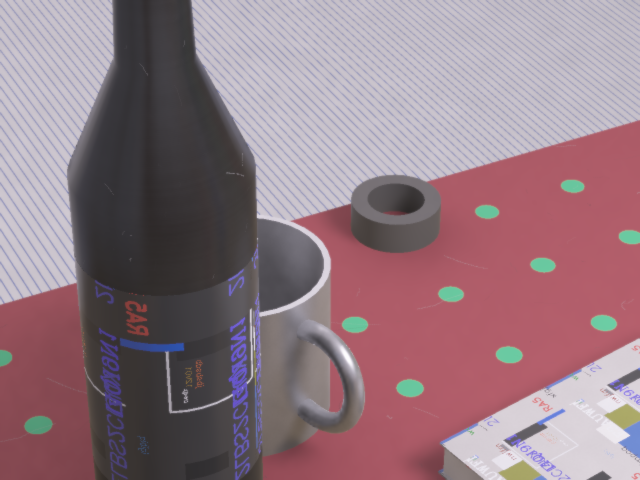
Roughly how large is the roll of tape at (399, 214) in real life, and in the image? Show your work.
True size ≈ 4.9 cm
Edge pixels: (351, 214), (440, 214)
Apparent size = 440 - 351 = 89 px
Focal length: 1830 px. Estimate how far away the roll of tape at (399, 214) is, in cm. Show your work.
Depth = focal length · true size / apparent size = 1830 · 4.9 / 89 = 100.8 cm
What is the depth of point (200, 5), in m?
3.073
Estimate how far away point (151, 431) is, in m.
0.768
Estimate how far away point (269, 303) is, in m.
0.916
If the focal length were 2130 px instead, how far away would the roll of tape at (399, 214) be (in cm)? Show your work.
Depth = focal length · true size / apparent size = 2130 · 4.9 / 89 = 117.3 cm
